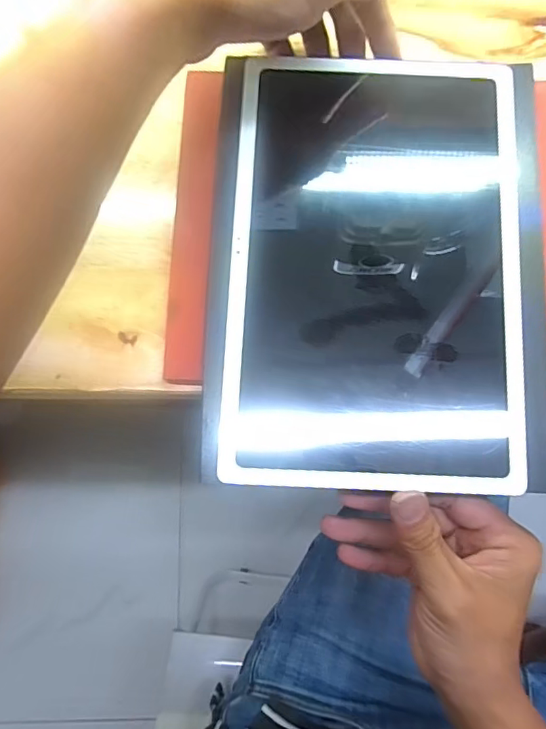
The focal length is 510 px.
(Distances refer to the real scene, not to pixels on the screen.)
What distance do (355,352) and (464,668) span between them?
0.542ft

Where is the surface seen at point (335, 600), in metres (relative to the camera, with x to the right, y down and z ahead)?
(0.055, 0.207, 0.431)

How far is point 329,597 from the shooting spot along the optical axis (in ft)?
1.427

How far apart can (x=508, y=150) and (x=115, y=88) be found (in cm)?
20.9

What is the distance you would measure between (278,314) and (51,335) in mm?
134

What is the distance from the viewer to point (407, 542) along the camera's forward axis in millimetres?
248

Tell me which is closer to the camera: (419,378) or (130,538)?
(419,378)

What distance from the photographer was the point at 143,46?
21.0 cm

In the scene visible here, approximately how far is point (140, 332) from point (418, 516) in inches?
7.27

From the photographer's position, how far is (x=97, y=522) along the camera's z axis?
0.955 m

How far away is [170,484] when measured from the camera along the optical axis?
965mm

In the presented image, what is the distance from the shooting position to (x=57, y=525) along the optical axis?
3.099 feet

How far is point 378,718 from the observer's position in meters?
0.376

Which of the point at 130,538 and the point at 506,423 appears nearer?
the point at 506,423

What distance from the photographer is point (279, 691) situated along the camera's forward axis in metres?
0.407

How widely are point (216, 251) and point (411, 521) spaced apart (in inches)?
6.93

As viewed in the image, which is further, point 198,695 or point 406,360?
point 198,695

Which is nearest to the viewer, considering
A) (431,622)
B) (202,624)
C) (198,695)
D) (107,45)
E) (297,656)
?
(107,45)

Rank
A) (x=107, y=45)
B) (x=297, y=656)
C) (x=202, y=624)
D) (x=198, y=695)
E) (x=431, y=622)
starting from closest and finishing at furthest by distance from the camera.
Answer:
(x=107, y=45) < (x=431, y=622) < (x=297, y=656) < (x=198, y=695) < (x=202, y=624)

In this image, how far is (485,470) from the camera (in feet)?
0.815

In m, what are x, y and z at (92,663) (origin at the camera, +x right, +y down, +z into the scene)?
(-0.328, 0.548, 0.919)

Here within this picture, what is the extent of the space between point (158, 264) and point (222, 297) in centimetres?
6.0

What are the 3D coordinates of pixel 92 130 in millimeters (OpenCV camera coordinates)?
(-71, -93, 212)
